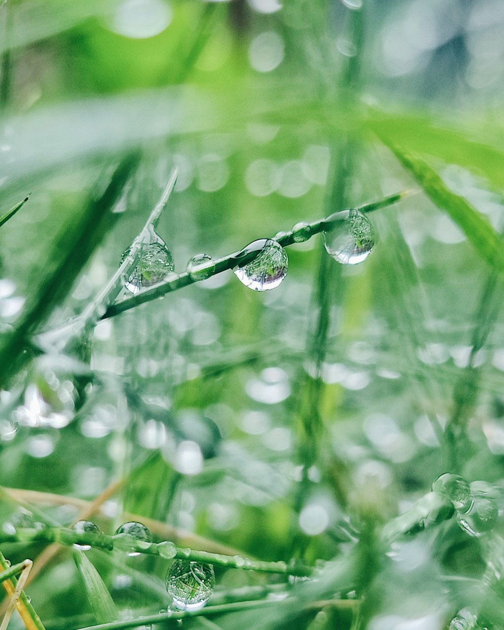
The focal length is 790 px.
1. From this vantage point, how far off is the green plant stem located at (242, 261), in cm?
4.2 centimetres
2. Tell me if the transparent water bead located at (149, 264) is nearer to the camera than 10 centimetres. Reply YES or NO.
YES
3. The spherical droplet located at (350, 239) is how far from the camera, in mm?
44 millimetres
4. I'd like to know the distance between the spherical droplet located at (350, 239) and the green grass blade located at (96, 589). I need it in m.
0.024 metres
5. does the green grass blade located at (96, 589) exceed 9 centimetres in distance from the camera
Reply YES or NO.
NO
